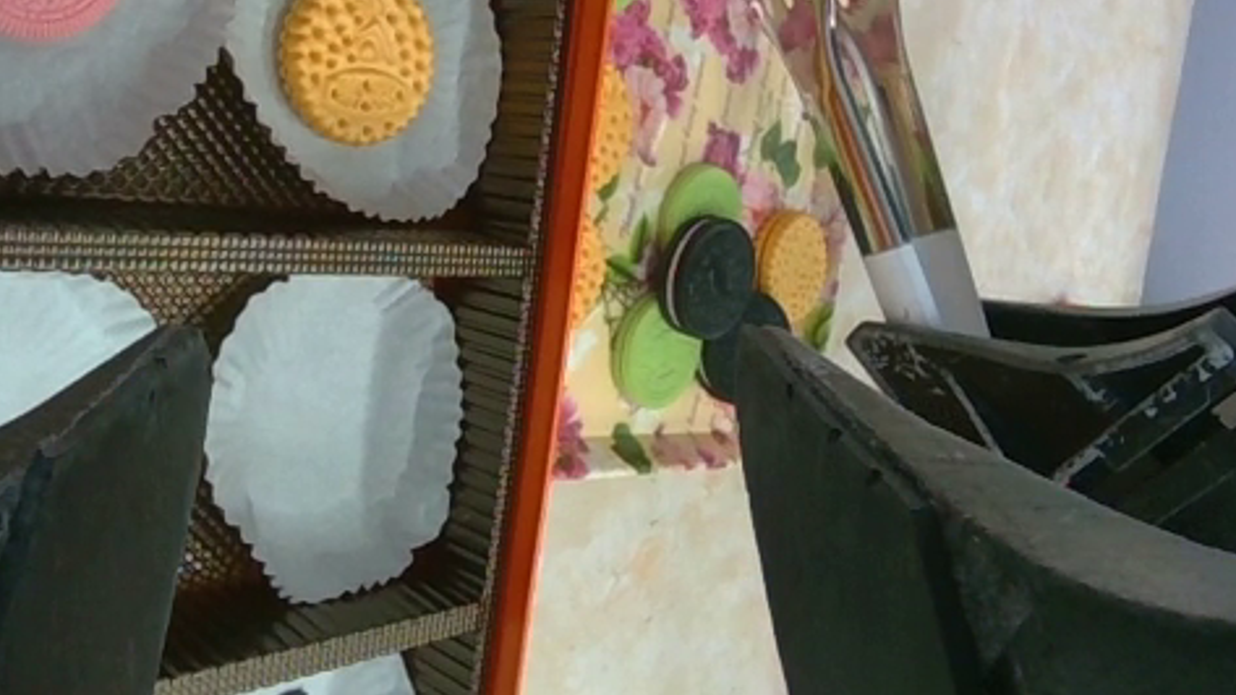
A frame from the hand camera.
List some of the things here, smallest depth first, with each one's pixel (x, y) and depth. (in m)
white paper liner: [333, 429]; 0.331 m
yellow round cookie: [589, 273]; 0.388 m
yellow round cookie: [610, 147]; 0.396 m
black sandwich cookie: [706, 286]; 0.423 m
green cookie: [654, 364]; 0.429 m
green cookie: [693, 192]; 0.430 m
yellow round cookie: [793, 246]; 0.472 m

